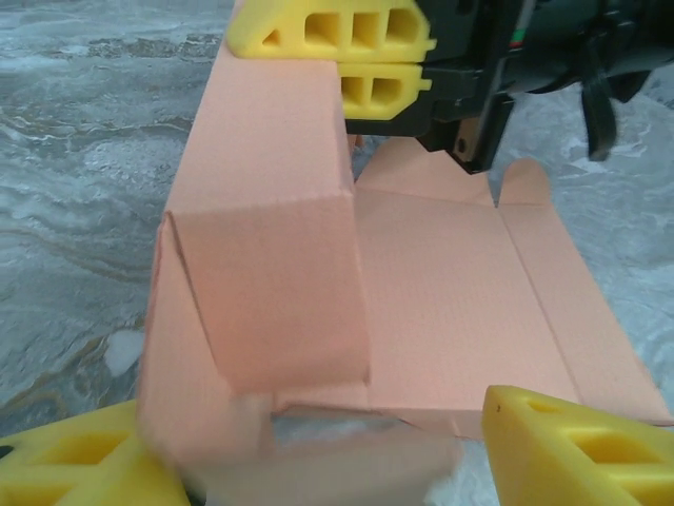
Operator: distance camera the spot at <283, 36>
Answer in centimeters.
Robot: 12.2 cm.
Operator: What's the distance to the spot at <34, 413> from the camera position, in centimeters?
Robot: 14.5 cm.
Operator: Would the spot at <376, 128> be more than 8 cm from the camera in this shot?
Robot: Yep.
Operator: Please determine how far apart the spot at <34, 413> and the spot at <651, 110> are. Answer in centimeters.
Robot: 59.2 cm.
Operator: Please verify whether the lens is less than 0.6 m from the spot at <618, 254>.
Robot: Yep.
